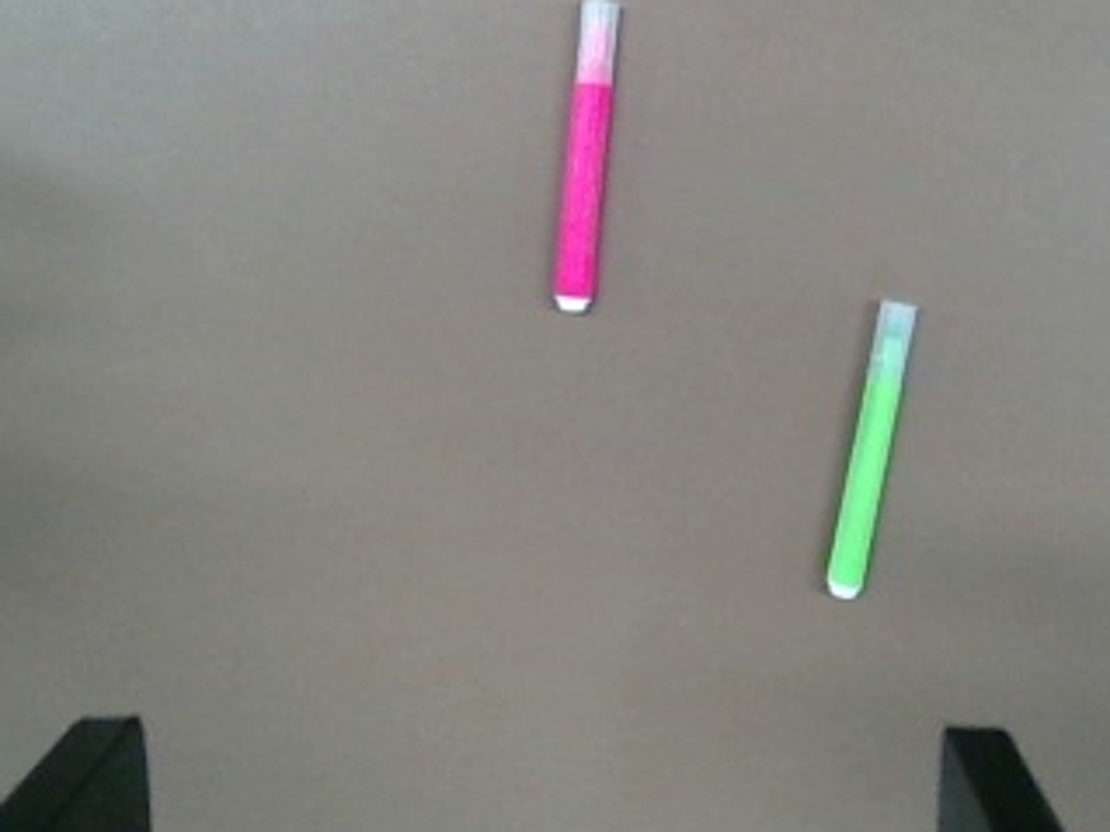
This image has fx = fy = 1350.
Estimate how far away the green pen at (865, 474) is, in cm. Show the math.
Real size ≈ 13.2 cm
Opposite edges: (840, 597), (901, 304)
Apparent size = √((901 - 840)² + (597 - 304)²) = 299 px
Distance = focal length · real size / apparent size = 1350 · 13.2 / 299 = 59.6 cm
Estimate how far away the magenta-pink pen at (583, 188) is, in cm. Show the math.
Real size ≈ 13.4 cm
Opposite edges: (572, 312), (601, 0)
Apparent size = √((601 - 572)² + (312 - 0)²) = 313 px
Distance = focal length · real size / apparent size = 1350 · 13.4 / 313 = 57.8 cm
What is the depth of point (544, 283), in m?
0.590
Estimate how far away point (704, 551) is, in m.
0.600
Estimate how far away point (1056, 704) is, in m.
0.606
